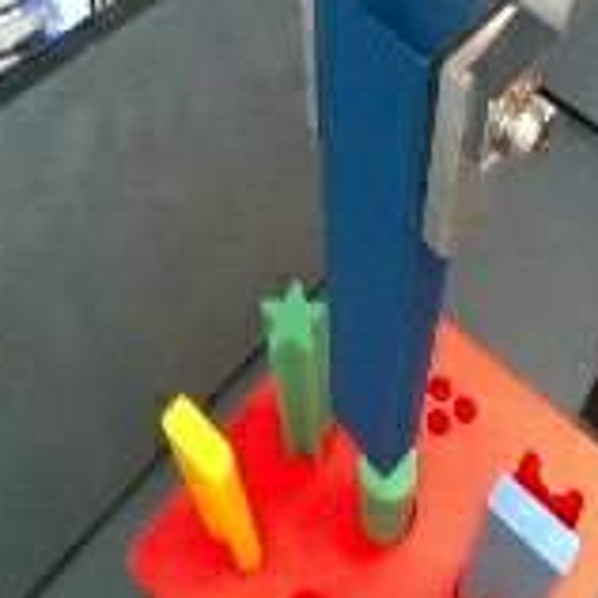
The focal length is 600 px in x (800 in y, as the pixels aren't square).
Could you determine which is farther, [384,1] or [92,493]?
[92,493]

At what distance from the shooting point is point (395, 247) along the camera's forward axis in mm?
153

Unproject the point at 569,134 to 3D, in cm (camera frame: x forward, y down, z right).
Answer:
(57.6, -12.6, 27.6)

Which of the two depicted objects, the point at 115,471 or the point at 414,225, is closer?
the point at 414,225

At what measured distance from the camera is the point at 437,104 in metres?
0.122

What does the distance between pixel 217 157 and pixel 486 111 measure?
0.358 metres

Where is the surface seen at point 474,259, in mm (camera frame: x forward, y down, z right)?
(512, -26, 156)

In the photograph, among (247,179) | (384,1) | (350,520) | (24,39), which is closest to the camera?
(384,1)

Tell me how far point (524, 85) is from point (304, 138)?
1.259 ft

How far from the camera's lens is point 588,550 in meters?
0.343

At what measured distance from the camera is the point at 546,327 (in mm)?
474

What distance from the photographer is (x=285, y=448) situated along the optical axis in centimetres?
38.3

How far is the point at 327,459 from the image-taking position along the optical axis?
1.266ft

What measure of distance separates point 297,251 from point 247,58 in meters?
0.121

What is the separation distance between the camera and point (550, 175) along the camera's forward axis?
0.551 meters

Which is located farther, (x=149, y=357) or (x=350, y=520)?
(x=149, y=357)

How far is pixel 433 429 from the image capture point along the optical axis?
1.331 ft

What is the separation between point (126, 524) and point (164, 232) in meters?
0.157

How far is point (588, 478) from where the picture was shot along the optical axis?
363 millimetres

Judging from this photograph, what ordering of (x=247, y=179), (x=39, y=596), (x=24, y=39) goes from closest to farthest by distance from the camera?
(x=39, y=596) < (x=247, y=179) < (x=24, y=39)

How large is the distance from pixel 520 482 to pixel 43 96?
37.1 cm

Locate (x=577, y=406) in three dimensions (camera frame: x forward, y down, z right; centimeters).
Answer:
(44.0, 6.3, 21.4)

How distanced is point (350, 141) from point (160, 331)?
0.317m
